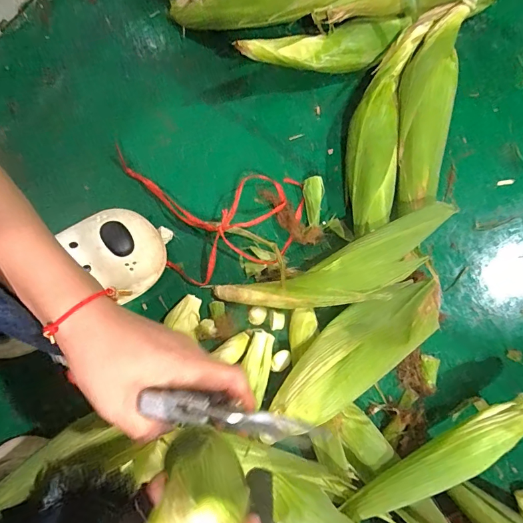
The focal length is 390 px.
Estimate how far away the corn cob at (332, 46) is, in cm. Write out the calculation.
Opposite edges: (238, 51), (408, 22)
Actual size ≈ 22.0 cm
Size in the image = √((408 − 238)² + (51 − 22)²) = 172 px
Distance = focal length × actual size ÷ size in the image = 390 × 22.0 ÷ 172 = 49.9 cm
